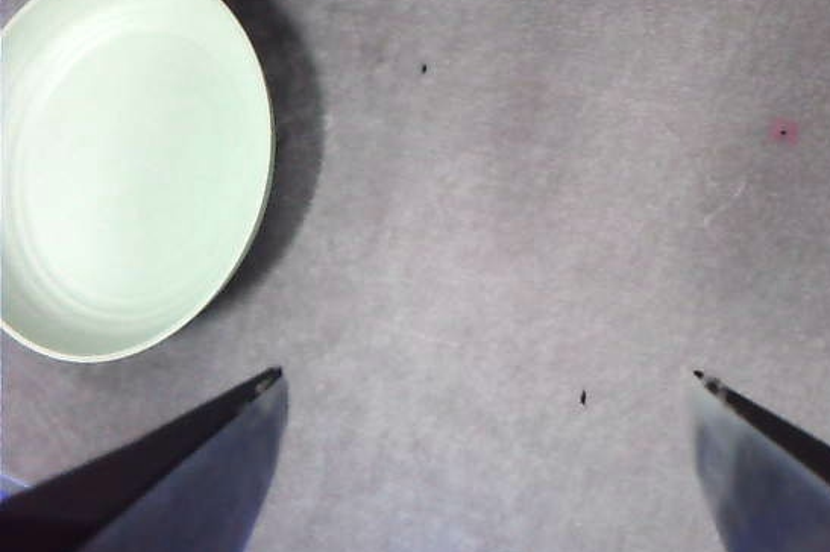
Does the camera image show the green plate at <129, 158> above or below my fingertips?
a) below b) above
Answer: b
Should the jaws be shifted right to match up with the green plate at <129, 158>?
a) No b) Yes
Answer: a
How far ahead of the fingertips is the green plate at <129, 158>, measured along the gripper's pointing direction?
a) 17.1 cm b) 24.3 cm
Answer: b
